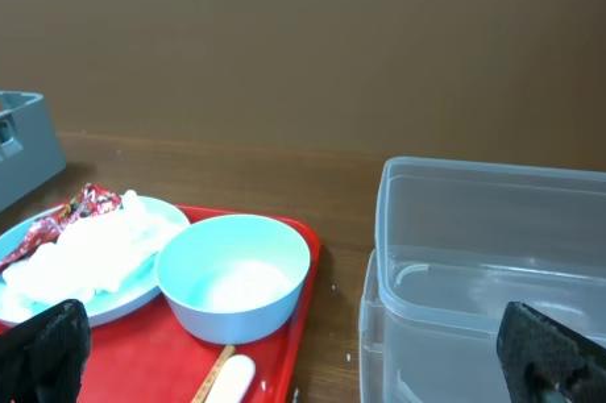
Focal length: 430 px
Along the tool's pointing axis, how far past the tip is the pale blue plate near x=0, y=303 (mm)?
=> Still 192 millimetres.
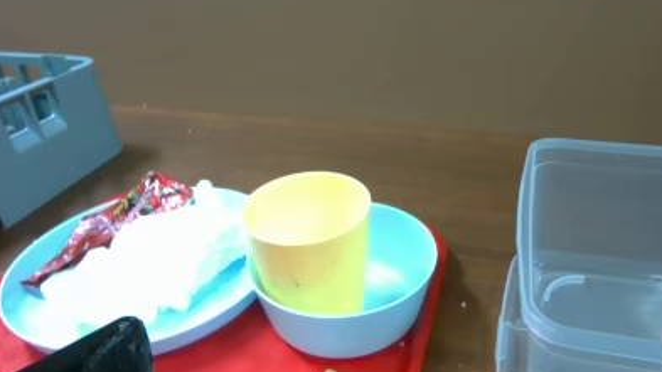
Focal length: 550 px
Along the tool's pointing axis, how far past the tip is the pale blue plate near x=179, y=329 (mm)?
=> Still 195 millimetres.
